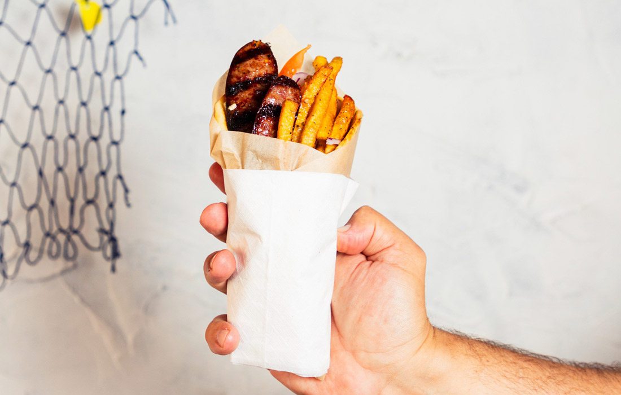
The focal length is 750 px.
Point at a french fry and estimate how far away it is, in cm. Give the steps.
Location: (320, 105)
Opposite edges: (305, 144), (339, 56)
Size in pixels = √((339 - 305)² + (144 - 56)²) = 94 px
Actual size ≈ 5.7 cm
Distance from the camera = focal length · actual size / size in pixels = 750 · 5.7 / 94 = 45.5 cm
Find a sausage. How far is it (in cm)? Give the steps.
Location: (249, 84)
Opposite edges: (235, 129), (260, 41)
Size in pixels = √((260 - 235)² + (129 - 41)²) = 91 px
Actual size ≈ 5.8 cm
Distance from the camera = focal length · actual size / size in pixels = 750 · 5.8 / 91 = 47.8 cm
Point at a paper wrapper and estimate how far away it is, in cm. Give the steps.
Location: (281, 238)
Opposite edges: (269, 35), (289, 370)
Size in pixels = √((289 - 269)² + (370 - 35)²) = 336 px
Actual size ≈ 20.6 cm
Distance from the camera = focal length · actual size / size in pixels = 750 · 20.6 / 336 = 46.0 cm
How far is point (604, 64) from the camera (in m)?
0.705
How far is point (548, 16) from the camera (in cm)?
70.1
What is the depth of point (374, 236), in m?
0.549
